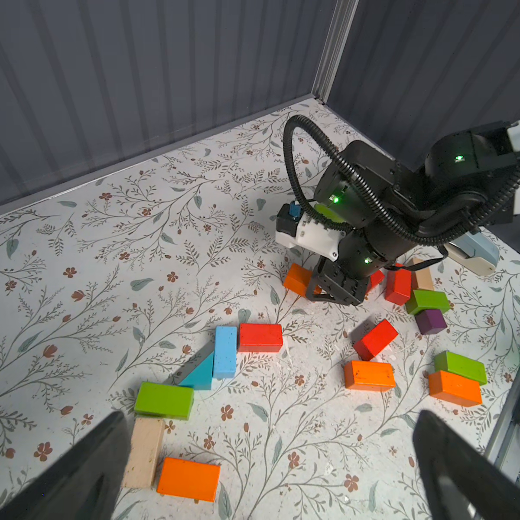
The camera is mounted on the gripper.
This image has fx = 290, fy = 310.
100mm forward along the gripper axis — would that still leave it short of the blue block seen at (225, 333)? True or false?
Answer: true
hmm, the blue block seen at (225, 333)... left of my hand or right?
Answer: left
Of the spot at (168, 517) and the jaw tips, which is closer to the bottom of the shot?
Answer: the spot at (168, 517)
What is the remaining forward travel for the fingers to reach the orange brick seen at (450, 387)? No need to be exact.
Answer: 9in
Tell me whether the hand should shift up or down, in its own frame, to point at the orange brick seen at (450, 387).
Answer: down
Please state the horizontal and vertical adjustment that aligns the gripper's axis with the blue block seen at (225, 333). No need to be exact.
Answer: left 2in; down 7in
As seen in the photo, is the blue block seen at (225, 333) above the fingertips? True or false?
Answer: true
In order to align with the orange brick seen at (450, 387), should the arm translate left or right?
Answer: right
